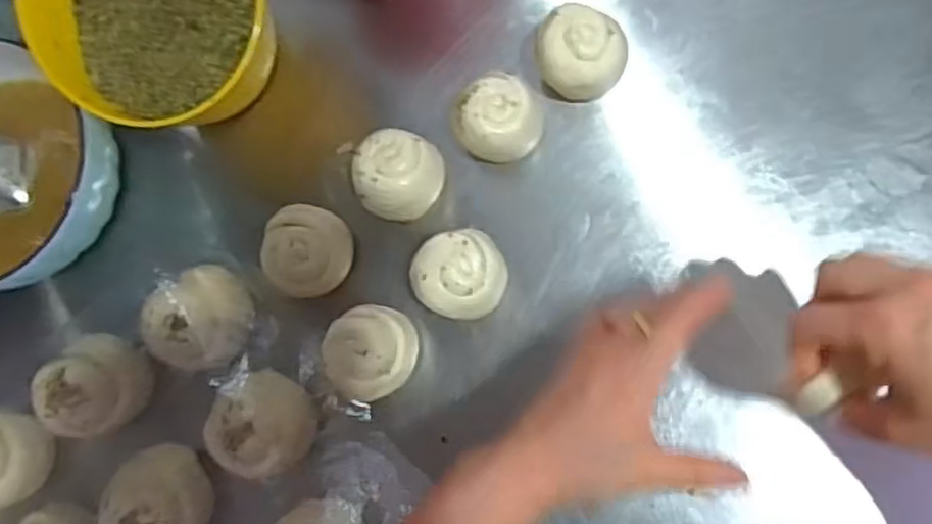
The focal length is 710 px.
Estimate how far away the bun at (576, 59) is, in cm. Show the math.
Edge pixels: (580, 4), (580, 103)
Physical size ~ 7.0 cm
Apparent size = 103 - 4 = 99 px
Depth = focal length * physical size / apparent size = 710 * 7.0 / 99 = 50.2 cm
